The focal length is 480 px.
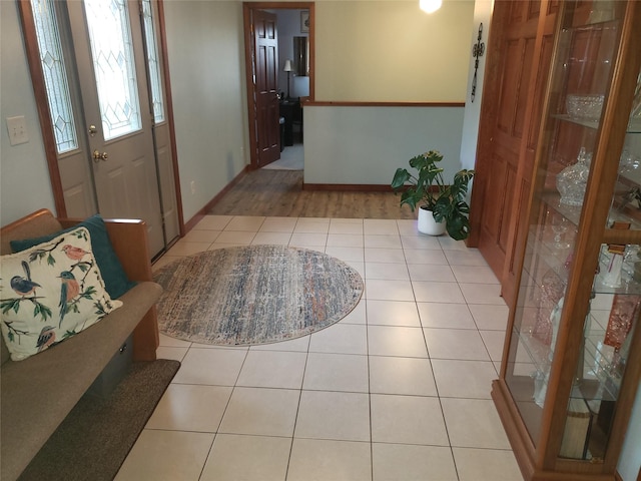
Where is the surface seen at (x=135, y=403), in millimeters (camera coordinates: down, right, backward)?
(705, -801, -2078)

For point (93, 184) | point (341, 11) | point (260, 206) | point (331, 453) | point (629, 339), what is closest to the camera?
point (629, 339)

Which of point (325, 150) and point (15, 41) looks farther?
point (325, 150)

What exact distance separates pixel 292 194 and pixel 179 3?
2.26 metres

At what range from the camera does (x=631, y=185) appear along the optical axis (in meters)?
1.49

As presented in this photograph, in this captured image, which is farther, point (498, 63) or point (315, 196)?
point (315, 196)

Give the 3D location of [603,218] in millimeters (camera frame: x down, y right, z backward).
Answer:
(-61, 806, -1366)

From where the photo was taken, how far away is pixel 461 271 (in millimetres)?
3461

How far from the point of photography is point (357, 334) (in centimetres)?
264

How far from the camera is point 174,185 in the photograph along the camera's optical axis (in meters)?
3.97

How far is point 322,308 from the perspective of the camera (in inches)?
115

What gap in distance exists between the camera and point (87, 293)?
1.88 metres

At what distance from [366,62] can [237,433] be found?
210 inches

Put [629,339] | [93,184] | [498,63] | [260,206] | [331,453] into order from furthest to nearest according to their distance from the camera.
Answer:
1. [260,206]
2. [498,63]
3. [93,184]
4. [331,453]
5. [629,339]

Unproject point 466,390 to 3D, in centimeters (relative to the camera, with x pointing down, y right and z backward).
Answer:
(68, 67, -219)

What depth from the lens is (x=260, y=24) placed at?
6.29 metres

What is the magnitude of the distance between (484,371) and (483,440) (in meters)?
0.48

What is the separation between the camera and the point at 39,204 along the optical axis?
2.24 meters

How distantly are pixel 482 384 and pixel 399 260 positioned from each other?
1520 mm

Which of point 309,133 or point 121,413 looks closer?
point 121,413

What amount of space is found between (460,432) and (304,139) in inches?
160

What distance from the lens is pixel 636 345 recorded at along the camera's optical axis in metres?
1.51

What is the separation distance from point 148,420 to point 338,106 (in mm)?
4087
